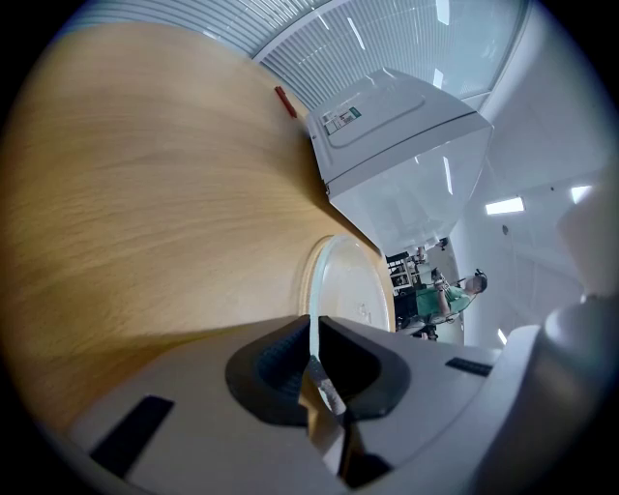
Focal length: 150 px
**From where this photo was taken, how far away is the point at [317, 269]?
(A) 47 millimeters
(B) 102 millimeters
(C) 150 millimeters
(D) 70 millimeters**
C

**What's the 3D distance the point at [342, 189] to the plate near [356, 290]?
(A) 237 millimeters
(B) 139 millimeters**
B

**How far away from the viewer does the plate near [356, 290] sit?
(A) 194 millimeters
(B) 33 millimeters
(C) 107 millimeters
(D) 59 millimeters**
A

**Find the distance between the point at [315, 160] and the camera.
(A) 131 millimeters
(B) 278 millimeters
(C) 589 millimeters**
B

**Which of the two, the point at [342, 189] or the point at [322, 302], is further from the camera?
(A) the point at [342, 189]
(B) the point at [322, 302]**
A

**How far into the scene is the point at [239, 322], counting from the camera?
(A) 76 millimeters
(B) 25 millimeters
(C) 53 millimeters
(D) 36 millimeters**
A

